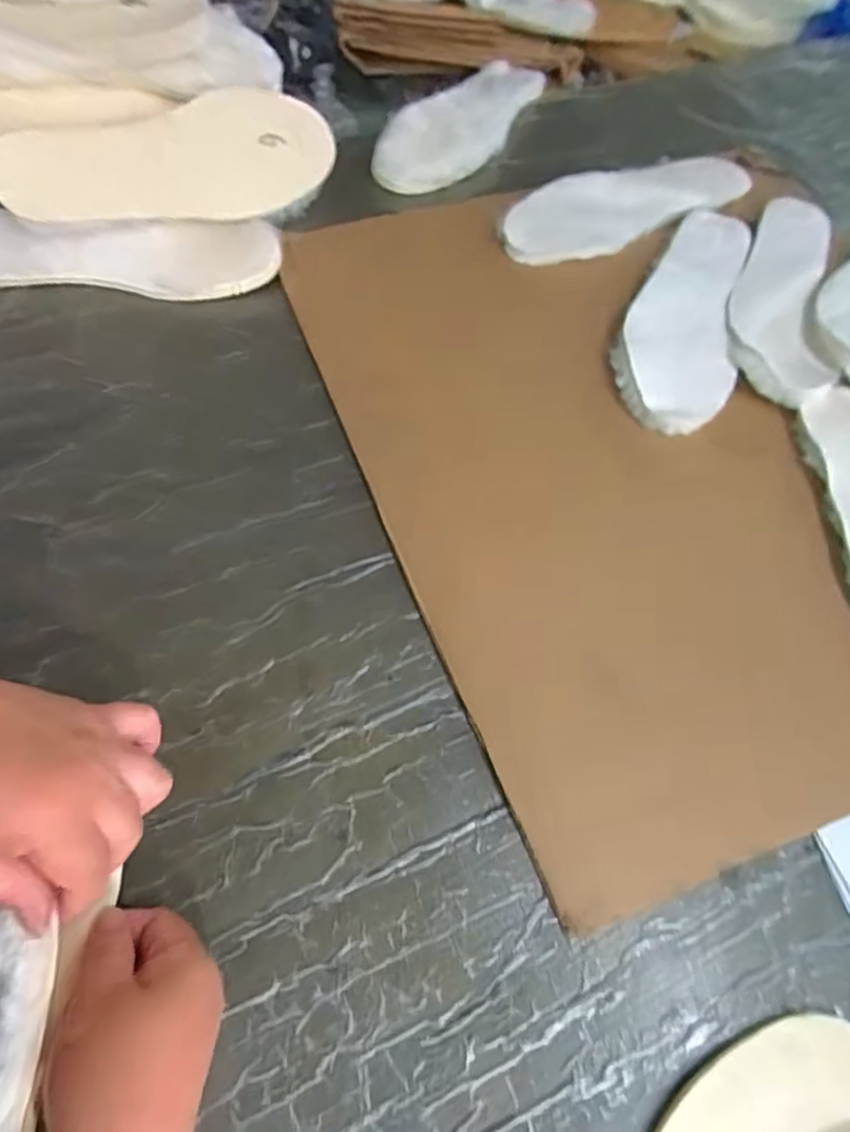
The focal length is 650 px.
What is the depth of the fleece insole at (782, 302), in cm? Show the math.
Edges: (778, 198), (788, 409)
Real span ~ 18.5 cm
Span in the image = sqrt((788 - 778)**2 + (409 - 198)**2) = 211 px
Depth = focal length * real span / span in the image = 650 * 18.5 / 211 = 57.0 cm
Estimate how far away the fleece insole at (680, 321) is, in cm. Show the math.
Edges: (694, 210), (672, 435)
Real span ~ 19.5 cm
Span in the image = sqrt((694 - 672)**2 + (435 - 210)**2) = 226 px
Depth = focal length * real span / span in the image = 650 * 19.5 / 226 = 56.1 cm
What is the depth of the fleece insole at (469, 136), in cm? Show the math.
Edges: (370, 171), (546, 83)
Real span ~ 20.1 cm
Span in the image = sqrt((546 - 370)**2 + (171 - 83)**2) = 197 px
Depth = focal length * real span / span in the image = 650 * 20.1 / 197 = 66.3 cm
